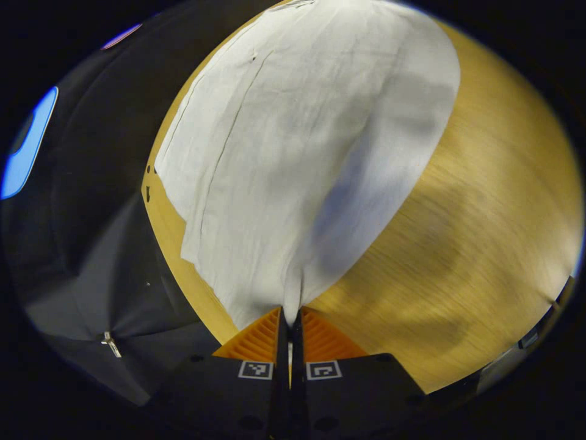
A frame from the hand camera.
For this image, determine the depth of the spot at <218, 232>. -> Approx. 18.9 cm
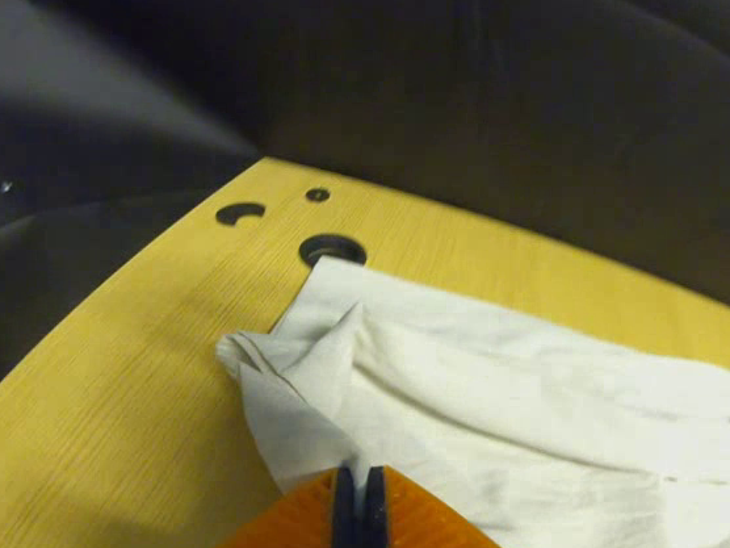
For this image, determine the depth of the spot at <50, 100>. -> Approx. 31.6 cm
